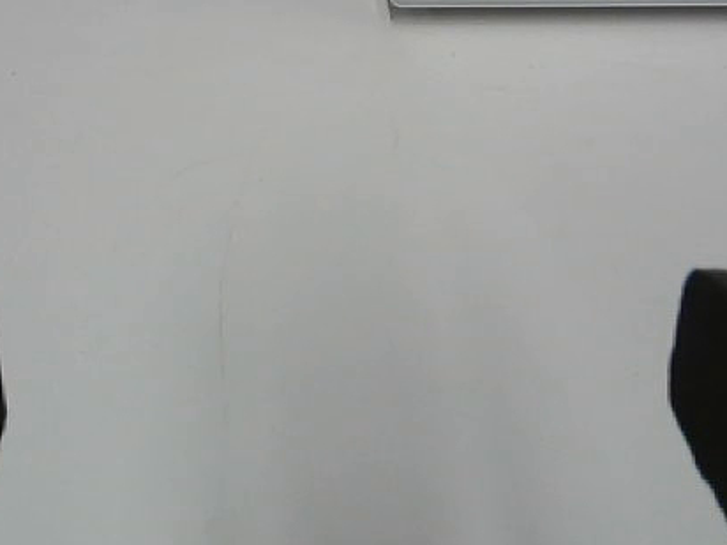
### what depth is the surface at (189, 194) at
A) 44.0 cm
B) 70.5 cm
A) 44.0 cm

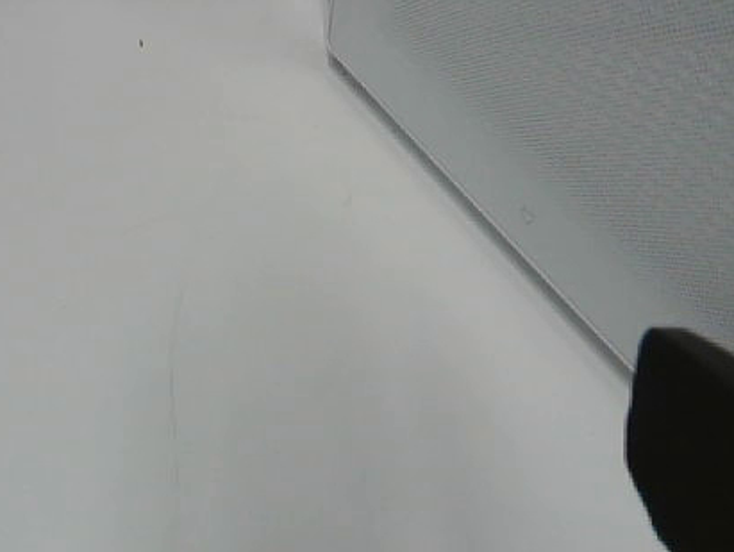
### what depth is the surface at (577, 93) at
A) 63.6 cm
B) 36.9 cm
B) 36.9 cm

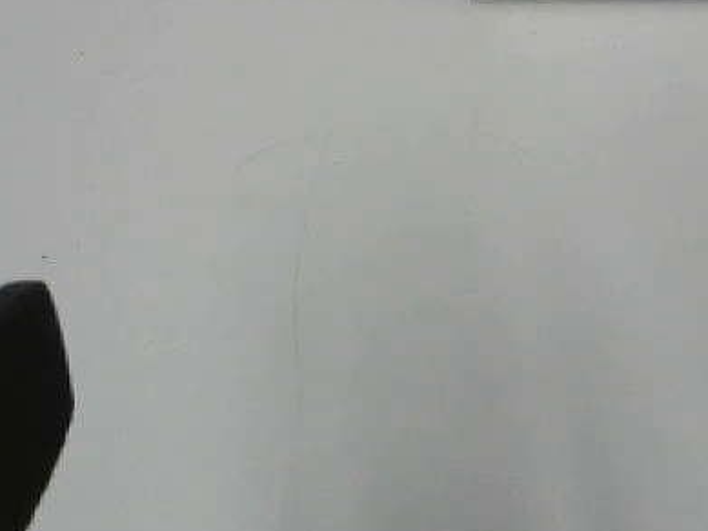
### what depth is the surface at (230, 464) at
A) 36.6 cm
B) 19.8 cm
A) 36.6 cm

